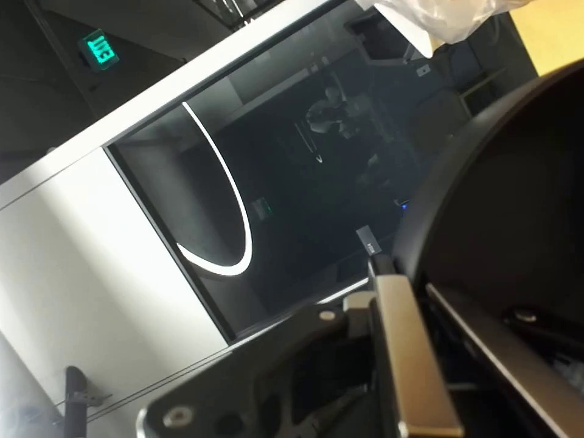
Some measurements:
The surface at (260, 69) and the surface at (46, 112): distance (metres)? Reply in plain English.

Taking depth into account, the surface at (260, 69) and the surface at (46, 112) are 2.87 meters apart.

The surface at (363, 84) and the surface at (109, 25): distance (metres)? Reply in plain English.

Taking depth into account, the surface at (363, 84) and the surface at (109, 25) are 3.42 meters apart.

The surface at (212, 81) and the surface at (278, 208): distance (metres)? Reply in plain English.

Taking depth into account, the surface at (212, 81) and the surface at (278, 208) are 1.17 meters apart.

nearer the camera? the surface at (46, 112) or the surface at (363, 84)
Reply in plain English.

Weighing the surface at (46, 112) against the surface at (363, 84) for camera distance, the nearer is the surface at (363, 84).

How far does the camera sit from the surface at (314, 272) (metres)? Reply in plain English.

The range from the camera to the surface at (314, 272) is 3.90 meters.

